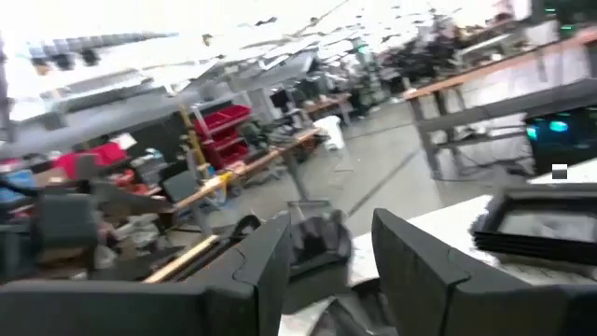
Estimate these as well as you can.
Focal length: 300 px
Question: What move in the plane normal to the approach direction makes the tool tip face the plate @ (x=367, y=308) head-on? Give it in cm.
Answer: 3.5 cm right; 10.3 cm down

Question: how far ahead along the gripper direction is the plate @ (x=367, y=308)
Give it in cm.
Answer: roughly 6.1 cm

